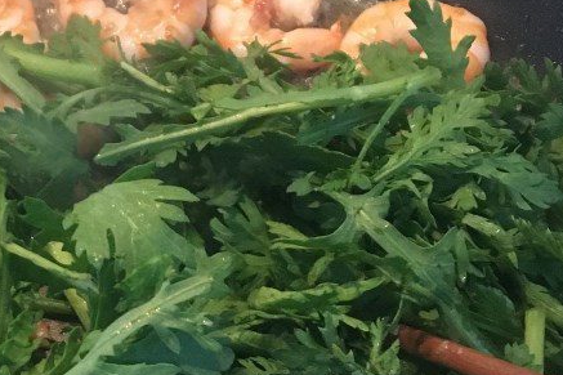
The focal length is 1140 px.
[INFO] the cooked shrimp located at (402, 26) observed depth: 348 mm
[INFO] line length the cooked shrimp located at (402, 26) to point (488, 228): 86 mm
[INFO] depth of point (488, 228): 295 mm
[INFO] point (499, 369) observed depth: 284 mm
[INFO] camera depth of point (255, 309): 290 mm
